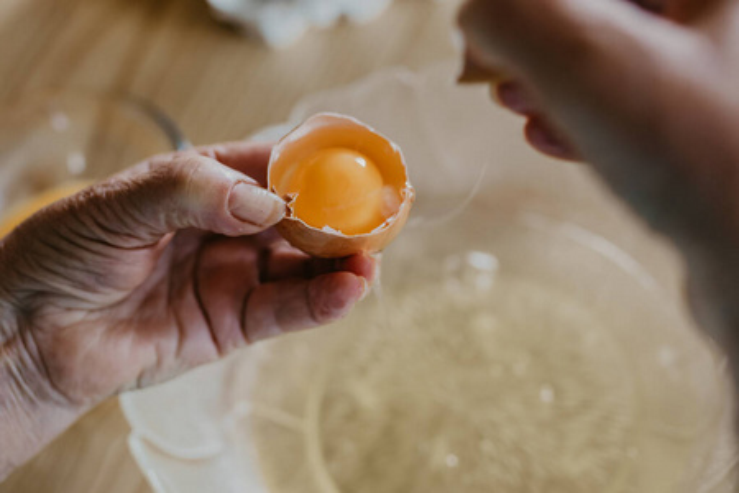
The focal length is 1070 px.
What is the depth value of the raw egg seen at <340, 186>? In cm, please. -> 33.6
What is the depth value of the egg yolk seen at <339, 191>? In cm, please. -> 33.6
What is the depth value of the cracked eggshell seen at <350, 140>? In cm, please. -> 35.1
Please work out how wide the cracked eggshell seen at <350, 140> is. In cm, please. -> 4.7
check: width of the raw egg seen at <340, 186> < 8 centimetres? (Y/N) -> Y
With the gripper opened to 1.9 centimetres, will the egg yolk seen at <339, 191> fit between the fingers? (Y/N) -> N
